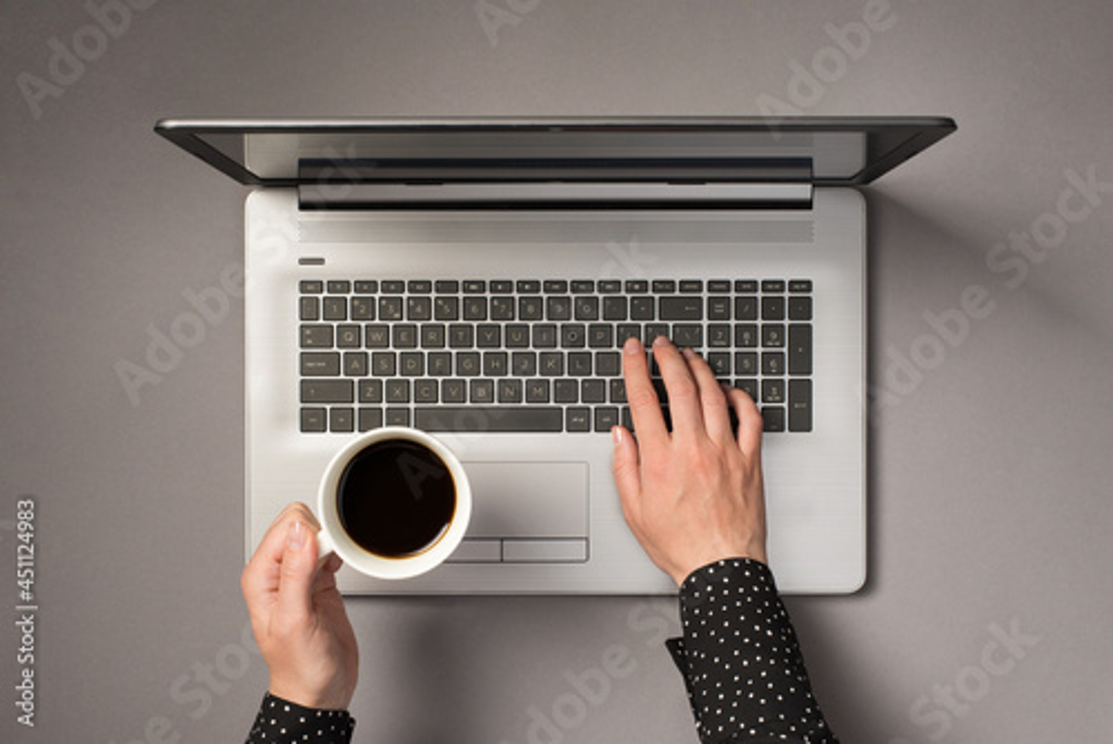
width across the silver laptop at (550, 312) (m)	0.398
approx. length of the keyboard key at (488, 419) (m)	0.095
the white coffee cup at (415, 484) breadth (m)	0.089
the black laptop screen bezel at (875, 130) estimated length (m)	0.448
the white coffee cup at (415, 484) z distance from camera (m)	0.568
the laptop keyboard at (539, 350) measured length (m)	0.328
